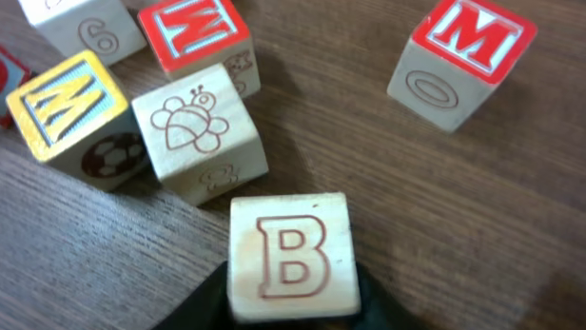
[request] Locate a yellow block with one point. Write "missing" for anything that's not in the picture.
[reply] (72, 112)
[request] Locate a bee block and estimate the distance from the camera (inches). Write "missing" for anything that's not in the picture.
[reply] (201, 130), 3.4 inches
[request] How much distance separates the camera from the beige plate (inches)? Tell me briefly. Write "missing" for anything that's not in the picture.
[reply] missing
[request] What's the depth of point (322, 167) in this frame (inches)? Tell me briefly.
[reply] Estimated at 4.5 inches.
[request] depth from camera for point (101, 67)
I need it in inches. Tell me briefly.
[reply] The camera is 3.8 inches from point (101, 67).
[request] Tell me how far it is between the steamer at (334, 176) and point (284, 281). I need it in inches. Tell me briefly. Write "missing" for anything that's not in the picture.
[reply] missing
